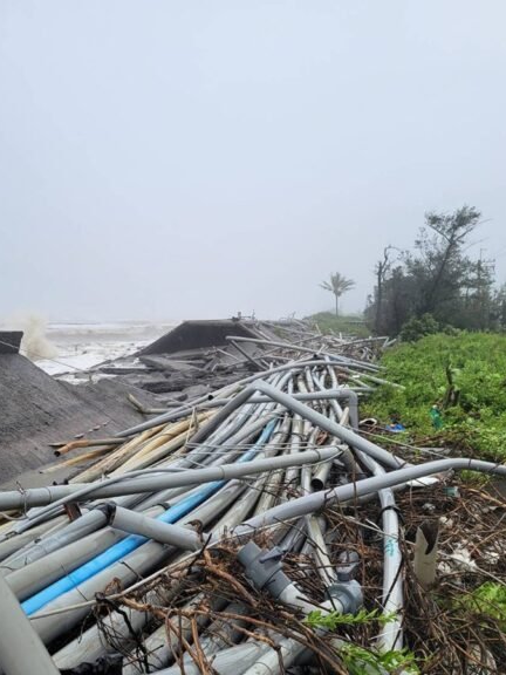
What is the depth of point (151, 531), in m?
1.776
